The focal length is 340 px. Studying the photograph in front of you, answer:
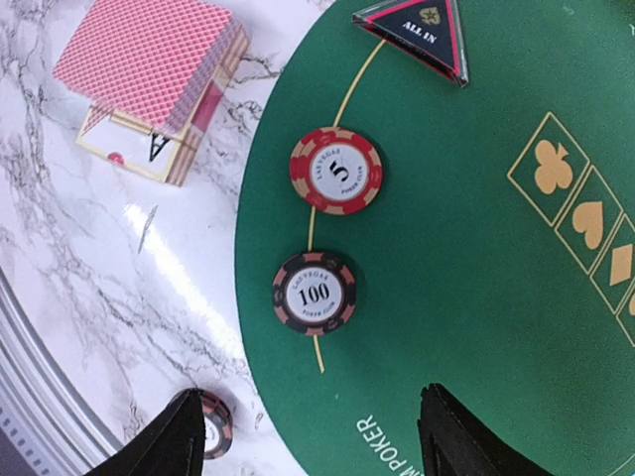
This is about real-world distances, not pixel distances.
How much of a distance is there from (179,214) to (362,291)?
10.3cm

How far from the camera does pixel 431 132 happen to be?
0.164 m

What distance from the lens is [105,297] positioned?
0.571 feet

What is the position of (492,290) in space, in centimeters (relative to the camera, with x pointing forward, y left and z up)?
(16.6, -9.9, -3.0)

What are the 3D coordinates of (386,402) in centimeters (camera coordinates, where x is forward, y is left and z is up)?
(17.0, -4.2, -9.1)

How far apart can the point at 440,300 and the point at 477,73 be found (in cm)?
12.8

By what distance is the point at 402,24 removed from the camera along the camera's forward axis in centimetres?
15.7

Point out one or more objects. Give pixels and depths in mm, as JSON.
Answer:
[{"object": "red-backed card deck", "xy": [149, 60], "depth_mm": 132}, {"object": "green felt mat", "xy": [476, 288], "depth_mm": 166}, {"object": "black triangular button", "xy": [421, 35], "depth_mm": 157}]

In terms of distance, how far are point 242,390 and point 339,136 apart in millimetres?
143

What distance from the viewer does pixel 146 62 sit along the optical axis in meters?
0.132

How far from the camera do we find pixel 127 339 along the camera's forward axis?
0.175 metres

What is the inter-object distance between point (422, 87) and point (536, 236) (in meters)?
0.104

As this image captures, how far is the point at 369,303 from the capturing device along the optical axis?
0.168 m

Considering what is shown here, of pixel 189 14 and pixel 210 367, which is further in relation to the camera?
pixel 210 367

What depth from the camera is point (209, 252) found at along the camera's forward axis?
6.74 inches

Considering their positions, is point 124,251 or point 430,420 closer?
point 430,420

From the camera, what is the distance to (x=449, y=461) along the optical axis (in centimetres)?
7.5

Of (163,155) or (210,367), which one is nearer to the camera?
(163,155)
